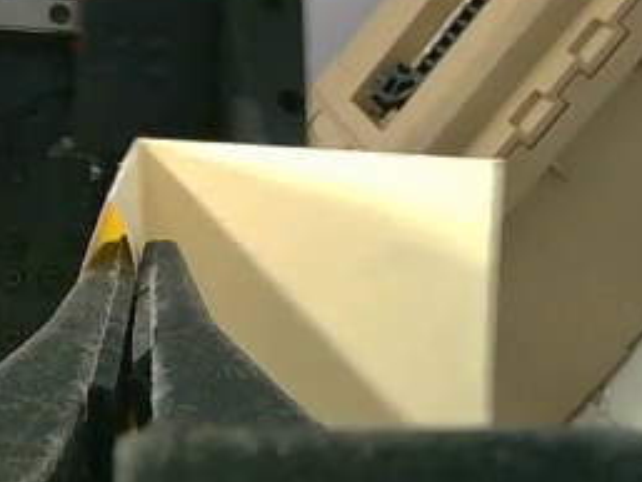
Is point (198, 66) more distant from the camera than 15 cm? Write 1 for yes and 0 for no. 1
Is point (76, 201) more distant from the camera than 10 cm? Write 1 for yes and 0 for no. 1
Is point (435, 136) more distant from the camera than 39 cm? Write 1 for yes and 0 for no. 1
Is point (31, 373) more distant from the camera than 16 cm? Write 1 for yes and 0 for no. 0
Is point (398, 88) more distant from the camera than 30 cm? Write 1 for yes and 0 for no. 1
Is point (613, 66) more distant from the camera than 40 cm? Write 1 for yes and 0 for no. 1
